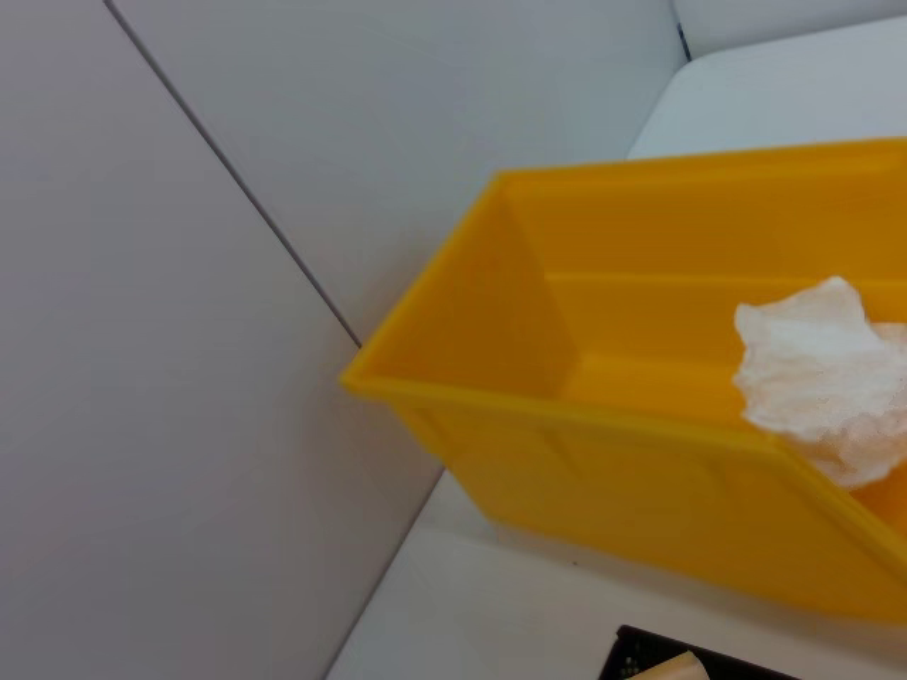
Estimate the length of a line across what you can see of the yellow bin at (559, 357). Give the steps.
True size ≈ 16.7 cm
Edges: (625, 163), (625, 557)
Apparent size = 557 - 163 = 394 px
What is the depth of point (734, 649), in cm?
32.7
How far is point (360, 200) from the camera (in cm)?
41.7
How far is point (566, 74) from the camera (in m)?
0.55
